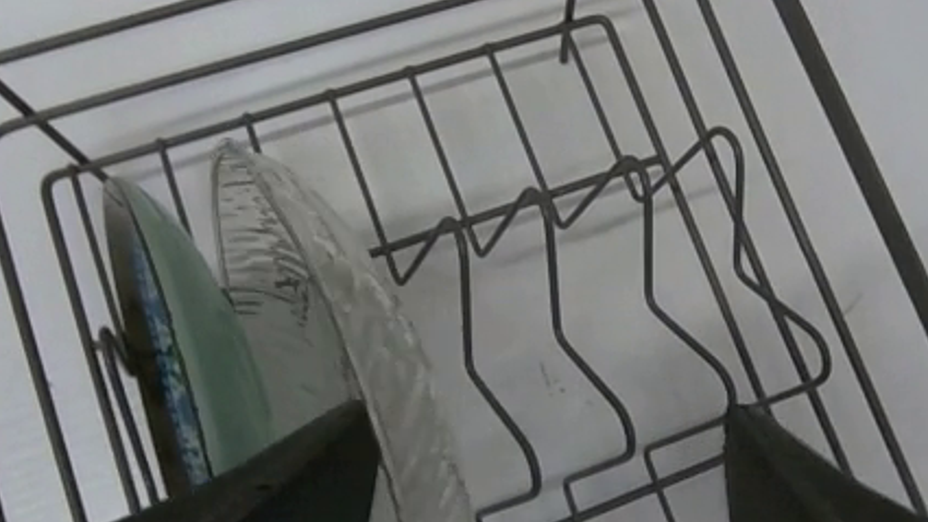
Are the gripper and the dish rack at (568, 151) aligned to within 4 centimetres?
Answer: no
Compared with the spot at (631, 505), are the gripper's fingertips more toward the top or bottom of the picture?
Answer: top
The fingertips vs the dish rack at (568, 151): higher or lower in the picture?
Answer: lower
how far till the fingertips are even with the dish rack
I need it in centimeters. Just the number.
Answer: 18.3
